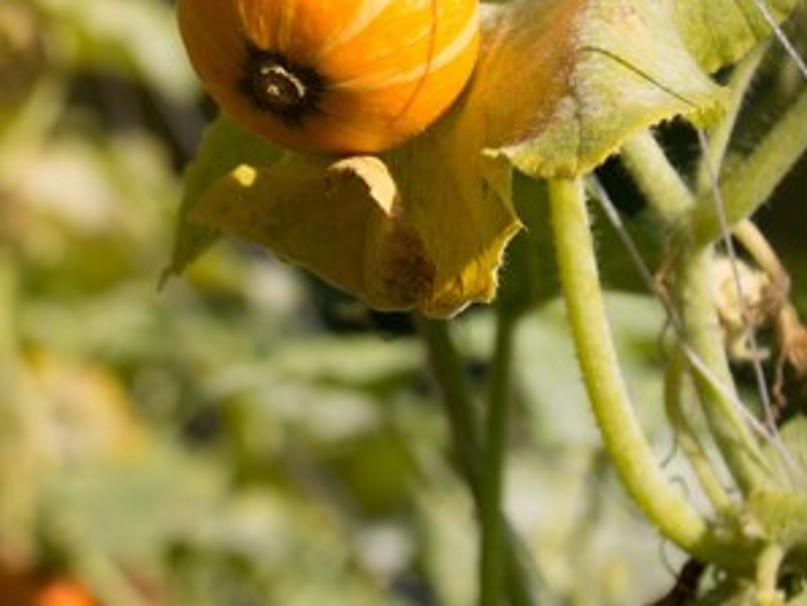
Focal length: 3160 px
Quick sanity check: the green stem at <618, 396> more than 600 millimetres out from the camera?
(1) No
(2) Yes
(2) Yes

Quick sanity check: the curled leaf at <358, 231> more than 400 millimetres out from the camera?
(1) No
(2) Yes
(2) Yes

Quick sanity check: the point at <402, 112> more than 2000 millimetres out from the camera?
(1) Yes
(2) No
(2) No

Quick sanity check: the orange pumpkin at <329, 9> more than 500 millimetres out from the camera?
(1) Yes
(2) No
(1) Yes

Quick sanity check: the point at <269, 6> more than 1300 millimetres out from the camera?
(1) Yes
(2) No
(2) No

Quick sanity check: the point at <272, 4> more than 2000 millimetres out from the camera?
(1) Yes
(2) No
(2) No

